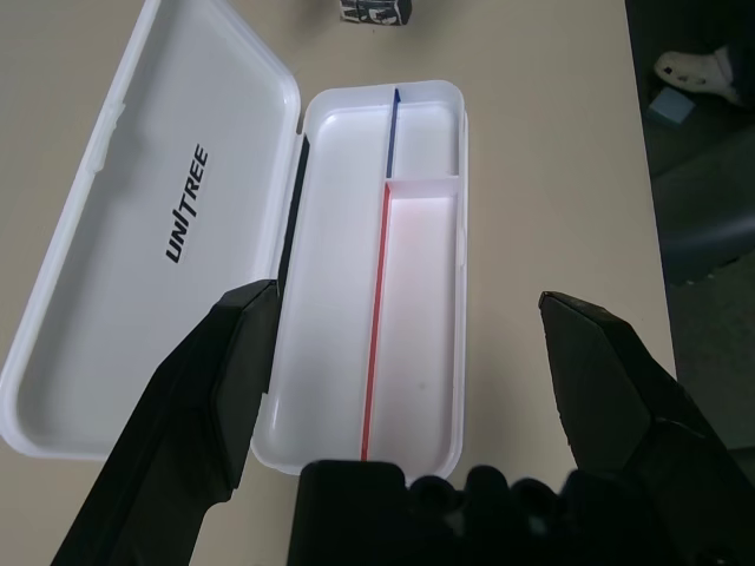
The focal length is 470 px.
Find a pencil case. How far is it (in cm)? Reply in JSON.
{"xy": [355, 296], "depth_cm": 21.8}
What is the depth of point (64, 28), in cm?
35.9
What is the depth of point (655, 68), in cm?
113.1
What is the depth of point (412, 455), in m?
0.19
